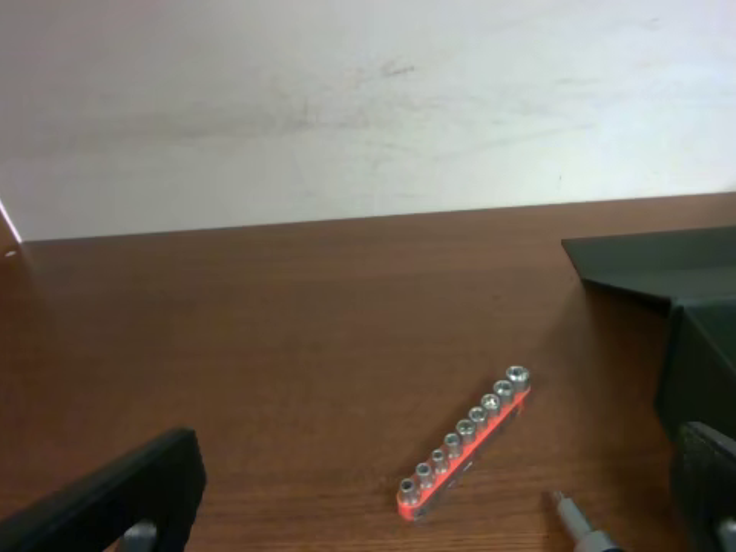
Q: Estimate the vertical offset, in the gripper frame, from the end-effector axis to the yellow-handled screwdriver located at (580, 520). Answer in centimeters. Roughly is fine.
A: Move the gripper 15 cm down.
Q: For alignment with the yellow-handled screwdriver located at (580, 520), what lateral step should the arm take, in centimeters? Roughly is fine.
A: Looks like 7 cm to the right.
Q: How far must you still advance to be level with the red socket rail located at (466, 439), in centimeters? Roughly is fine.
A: Still 15 cm.
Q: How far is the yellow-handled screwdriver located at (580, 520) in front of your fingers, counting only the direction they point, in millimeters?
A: That'd be 98 mm.
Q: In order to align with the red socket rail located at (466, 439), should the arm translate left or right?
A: Right, that's it.
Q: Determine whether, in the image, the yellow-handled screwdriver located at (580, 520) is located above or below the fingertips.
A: The yellow-handled screwdriver located at (580, 520) appears below the fingertips in the image.
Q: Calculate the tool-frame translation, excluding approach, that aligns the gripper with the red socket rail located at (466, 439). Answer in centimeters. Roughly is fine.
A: Go 2 cm to the right and 14 cm down.
